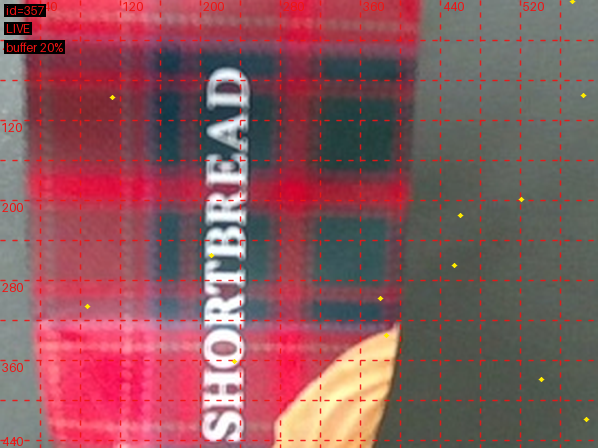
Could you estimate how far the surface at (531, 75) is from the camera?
Approximately 0.218 m.
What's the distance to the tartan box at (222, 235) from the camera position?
0.099 m or so.
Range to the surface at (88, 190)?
Roughly 0.096 m from the viewpoint.
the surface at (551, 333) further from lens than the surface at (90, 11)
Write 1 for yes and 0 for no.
1
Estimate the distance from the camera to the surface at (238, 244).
About 0.099 m.
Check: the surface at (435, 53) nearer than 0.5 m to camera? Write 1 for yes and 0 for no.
1
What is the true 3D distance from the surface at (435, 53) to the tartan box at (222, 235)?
The distance is about 0.130 m.
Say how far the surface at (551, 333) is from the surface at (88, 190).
About 0.167 m apart.
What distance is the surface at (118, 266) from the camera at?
0.098 m from the camera.
